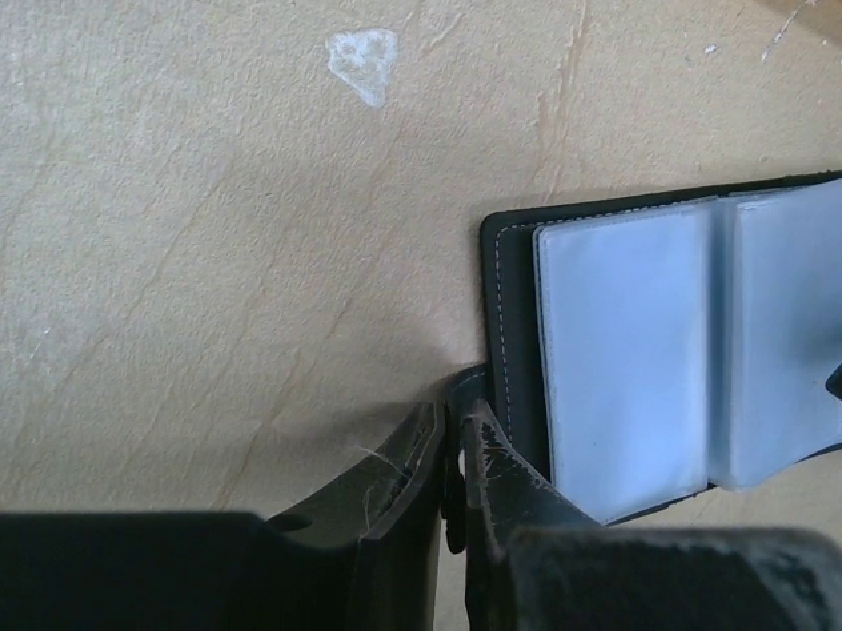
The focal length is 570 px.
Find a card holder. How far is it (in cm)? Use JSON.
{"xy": [516, 232], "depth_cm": 15.0}
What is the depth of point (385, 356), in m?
0.151
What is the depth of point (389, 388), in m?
0.154
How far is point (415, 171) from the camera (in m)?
0.142
